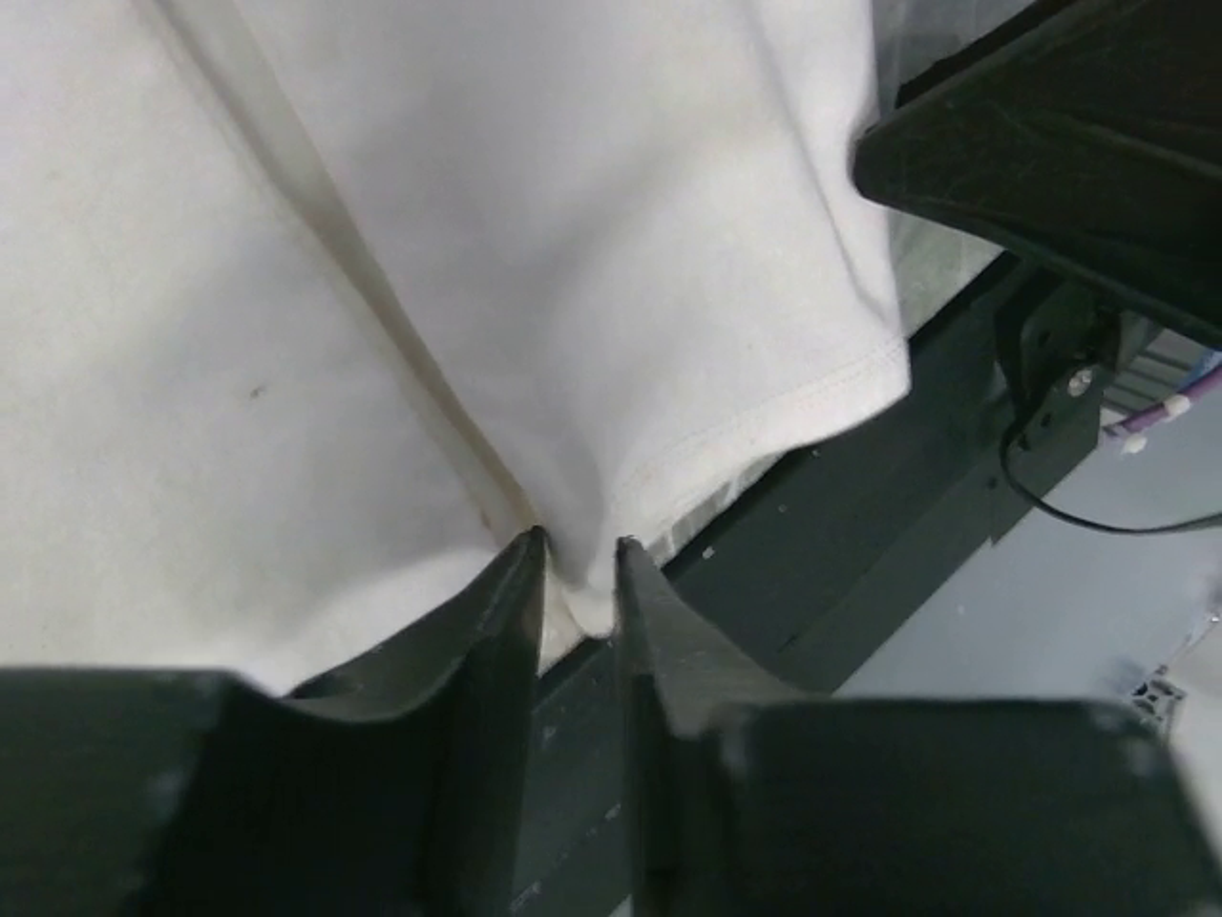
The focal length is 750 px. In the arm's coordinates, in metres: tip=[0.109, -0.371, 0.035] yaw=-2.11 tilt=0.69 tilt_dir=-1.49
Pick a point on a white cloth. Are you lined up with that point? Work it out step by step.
White cloth: at (596, 195)
Where the gripper would land, going straight down: (562, 536)
Error right in the image ≈ 0.013 m
Error up in the image ≈ 0.065 m
Image right, in the arm's axes = (cos(yaw), sin(yaw)) = (cos(-2.11), sin(-2.11)) = (-0.513, -0.858)
Image up, in the arm's axes = (-sin(yaw), cos(yaw)) = (0.858, -0.513)
Move = error right * image right + error up * image up = 0.013 * (-0.513, -0.858) + 0.065 * (0.858, -0.513) = (0.049, -0.044) m
Goal = tip + move = (0.109, -0.371) + (0.049, -0.044) = (0.158, -0.415) m
Distance to move = sqrt(0.049^2 + (-0.044)^2) = 0.066 m
Lined up (within 0.02 m)? 0.066 >= 0.02, so no
